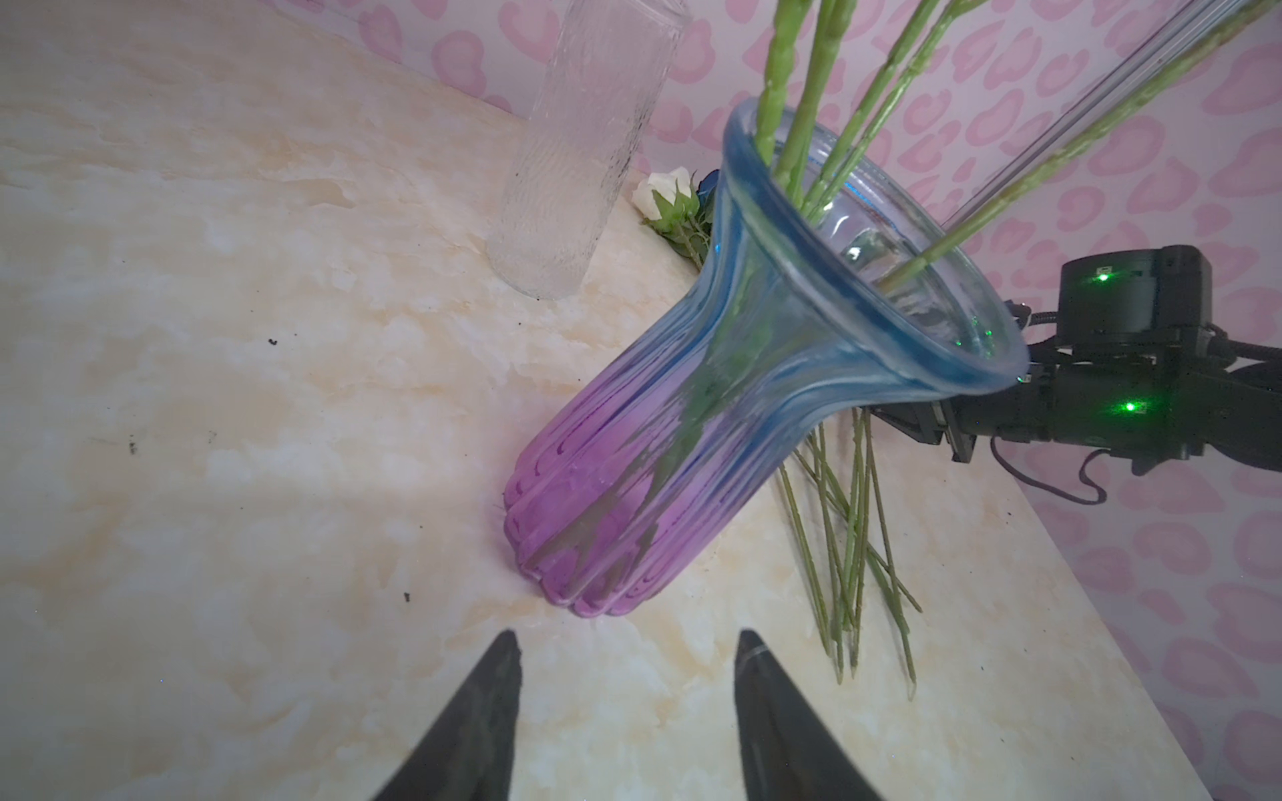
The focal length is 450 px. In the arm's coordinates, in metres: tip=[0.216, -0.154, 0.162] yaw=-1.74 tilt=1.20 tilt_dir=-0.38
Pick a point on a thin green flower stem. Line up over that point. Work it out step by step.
Thin green flower stem: pixel (941, 245)
Where the gripper would land: (457, 730)
Error right in the image ≈ 0.084 m
Error up in the image ≈ 0.108 m
Image right, in the arm's axes = (cos(yaw), sin(yaw)) = (cos(-1.74), sin(-1.74)) = (-0.168, -0.986)
Image up, in the arm's axes = (-sin(yaw), cos(yaw)) = (0.986, -0.168)
Move = error right × image right + error up × image up = 0.084 × (-0.168, -0.986) + 0.108 × (0.986, -0.168) = (0.092, -0.101) m
Goal = tip + move = (0.216, -0.154) + (0.092, -0.101) = (0.308, -0.255) m
Length of the move = √(0.092² + (-0.101)²) = 0.137 m
Lined up already (within 0.02 m)? 0.137 ≥ 0.02, so no
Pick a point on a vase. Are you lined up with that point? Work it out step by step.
Vase: pixel (781, 346)
Where the gripper would land: (457, 730)
Error right in the image ≈ 0.027 m
Error up in the image ≈ 0.063 m
Image right, in the arm's axes = (cos(yaw), sin(yaw)) = (cos(-1.74), sin(-1.74)) = (-0.168, -0.986)
Image up, in the arm's axes = (-sin(yaw), cos(yaw)) = (0.986, -0.168)
Move = error right × image right + error up × image up = 0.027 × (-0.168, -0.986) + 0.063 × (0.986, -0.168) = (0.058, -0.037) m
Goal = tip + move = (0.216, -0.154) + (0.058, -0.037) = (0.274, -0.191) m
Length of the move = √(0.058² + (-0.037)²) = 0.069 m
Lined up (within 0.02 m)? 0.069 ≥ 0.02, so no
